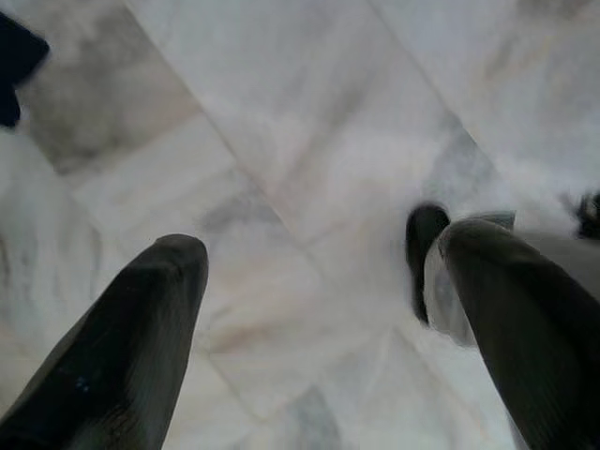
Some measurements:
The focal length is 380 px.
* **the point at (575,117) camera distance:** 0.565 m
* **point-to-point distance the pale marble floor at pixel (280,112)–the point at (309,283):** 0.289 m
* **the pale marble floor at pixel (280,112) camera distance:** 0.626 m
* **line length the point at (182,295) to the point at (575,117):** 0.670 m
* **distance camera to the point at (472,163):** 0.591 m
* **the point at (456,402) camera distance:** 0.626 m
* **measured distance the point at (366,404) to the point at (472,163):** 0.436 m
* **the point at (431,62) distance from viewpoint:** 0.585 m
